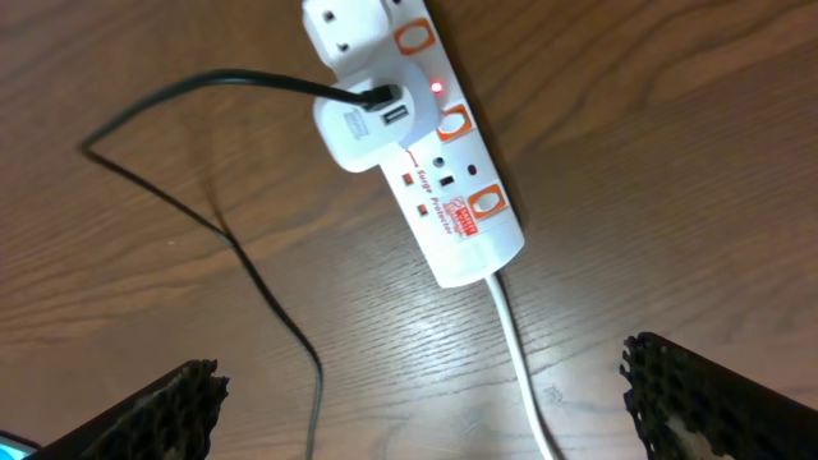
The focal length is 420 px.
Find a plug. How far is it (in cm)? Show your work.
Position in the image: (364, 132)
Opposite edges: (325, 140), (428, 86)
Size in pixels = √((428 − 325)² + (140 − 86)²) = 116 px
Physical size ≈ 6.5 cm
Depth = focal length × physical size ÷ size in pixels = 420 × 6.5 ÷ 116 = 23.5 cm
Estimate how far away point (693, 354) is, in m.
0.074
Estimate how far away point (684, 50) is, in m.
0.240
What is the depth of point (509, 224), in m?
0.267
